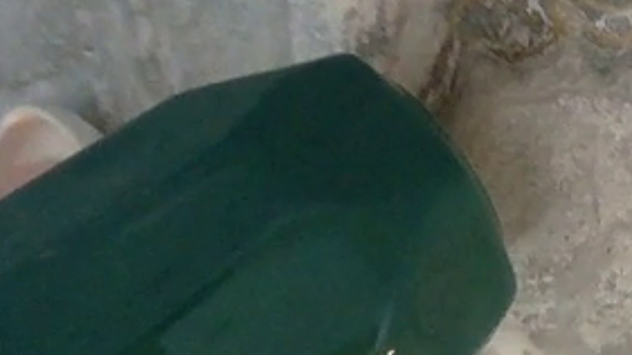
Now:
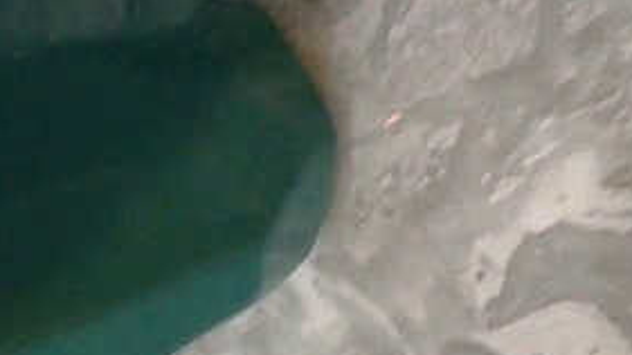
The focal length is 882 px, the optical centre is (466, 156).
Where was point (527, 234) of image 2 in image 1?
out of view
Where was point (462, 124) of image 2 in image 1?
out of view
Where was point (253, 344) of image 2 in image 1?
out of view
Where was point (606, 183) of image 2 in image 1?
out of view
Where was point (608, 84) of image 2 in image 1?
out of view
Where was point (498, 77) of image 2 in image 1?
out of view
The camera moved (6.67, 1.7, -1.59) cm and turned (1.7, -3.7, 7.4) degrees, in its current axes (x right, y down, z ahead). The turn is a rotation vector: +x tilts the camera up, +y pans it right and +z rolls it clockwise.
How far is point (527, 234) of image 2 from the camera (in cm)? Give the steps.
Same point in image 1: out of view, so can't triangulate
Depth by eye ≈ 16.4 cm
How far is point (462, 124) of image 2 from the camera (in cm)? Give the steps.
Same point in image 1: out of view, so can't triangulate
Depth by eye ≈ 16.6 cm
